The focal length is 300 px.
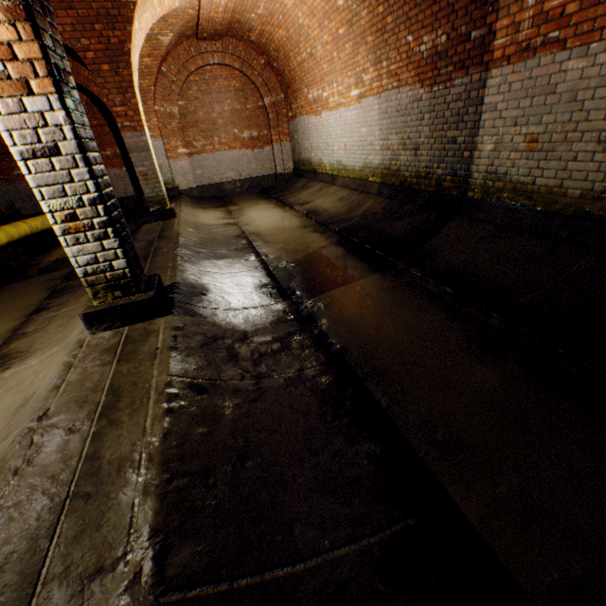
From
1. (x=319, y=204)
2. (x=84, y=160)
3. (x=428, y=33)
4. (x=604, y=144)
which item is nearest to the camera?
(x=84, y=160)

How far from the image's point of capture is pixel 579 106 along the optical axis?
307cm

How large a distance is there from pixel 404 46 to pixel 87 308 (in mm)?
6016

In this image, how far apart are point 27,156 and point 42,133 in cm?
20

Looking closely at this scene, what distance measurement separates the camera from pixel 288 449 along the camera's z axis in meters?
1.85

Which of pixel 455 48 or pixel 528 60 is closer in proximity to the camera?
pixel 528 60

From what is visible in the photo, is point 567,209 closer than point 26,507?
No

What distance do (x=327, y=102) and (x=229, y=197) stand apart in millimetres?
5476

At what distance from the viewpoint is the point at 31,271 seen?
6.38 meters

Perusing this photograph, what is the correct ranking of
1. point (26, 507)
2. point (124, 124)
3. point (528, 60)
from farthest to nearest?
1. point (124, 124)
2. point (528, 60)
3. point (26, 507)

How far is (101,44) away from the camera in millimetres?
5371

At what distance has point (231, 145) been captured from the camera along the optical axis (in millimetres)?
11453

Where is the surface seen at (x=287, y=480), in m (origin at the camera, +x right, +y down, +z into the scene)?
(-0.09, 0.98, 1.68)

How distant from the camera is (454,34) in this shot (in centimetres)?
410

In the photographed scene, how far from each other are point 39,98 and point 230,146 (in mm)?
10475

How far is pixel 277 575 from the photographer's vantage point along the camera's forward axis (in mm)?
1274

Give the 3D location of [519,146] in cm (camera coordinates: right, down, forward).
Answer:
(266, -193, 373)

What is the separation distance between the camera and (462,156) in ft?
14.9

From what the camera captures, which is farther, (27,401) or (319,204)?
(319,204)

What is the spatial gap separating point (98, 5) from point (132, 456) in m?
7.06

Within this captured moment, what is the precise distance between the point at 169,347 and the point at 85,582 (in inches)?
59.3

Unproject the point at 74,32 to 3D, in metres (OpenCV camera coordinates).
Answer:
(-3.89, -4.59, 5.15)

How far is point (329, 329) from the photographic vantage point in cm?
324
